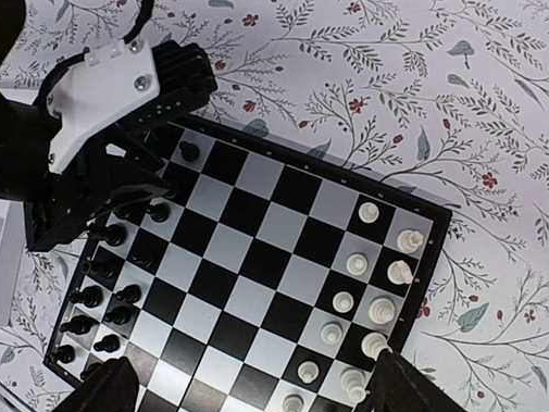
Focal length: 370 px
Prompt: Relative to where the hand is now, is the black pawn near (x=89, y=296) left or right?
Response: Left

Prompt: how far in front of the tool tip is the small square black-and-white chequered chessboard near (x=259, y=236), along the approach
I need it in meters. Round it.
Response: 0.18m

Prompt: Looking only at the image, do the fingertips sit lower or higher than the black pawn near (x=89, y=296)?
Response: Lower

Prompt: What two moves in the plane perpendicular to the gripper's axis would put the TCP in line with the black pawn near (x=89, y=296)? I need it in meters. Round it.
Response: 0.14m to the left, 0.13m down

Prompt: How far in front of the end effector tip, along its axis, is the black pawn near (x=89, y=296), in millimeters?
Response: 167mm

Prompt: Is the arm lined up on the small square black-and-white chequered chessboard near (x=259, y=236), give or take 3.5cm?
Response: No

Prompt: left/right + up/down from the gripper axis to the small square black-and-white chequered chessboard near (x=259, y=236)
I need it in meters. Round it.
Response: 0.01m to the right, 0.07m down

